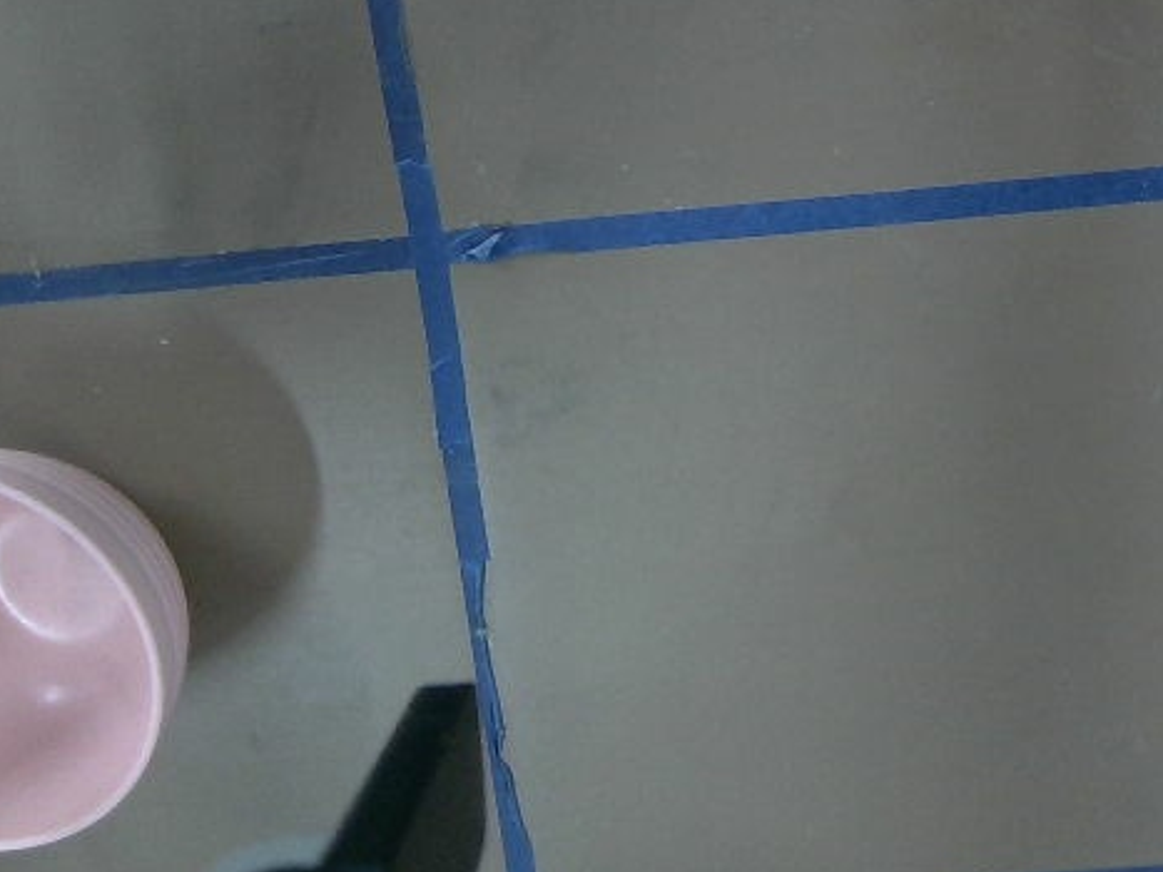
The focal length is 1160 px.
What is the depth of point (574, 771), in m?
0.383
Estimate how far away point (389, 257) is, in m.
0.341
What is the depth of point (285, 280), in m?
0.344
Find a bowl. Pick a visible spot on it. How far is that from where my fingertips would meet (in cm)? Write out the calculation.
Where the fingertips would meet: at (825, 704), depth ≈ 16.0 cm
Bowl: at (63, 606), depth ≈ 37.3 cm
Ahead = object depth − fingertip depth = 37.3 − 16.0 = 21.3 cm
Right of the fingertips ≈ -23.0 cm
Down from the fingertips ≈ 4.5 cm
Distance = √(ahead² + right² + down²) = √(21.3² + (-23.0)² + 4.5²) = 31.7 cm
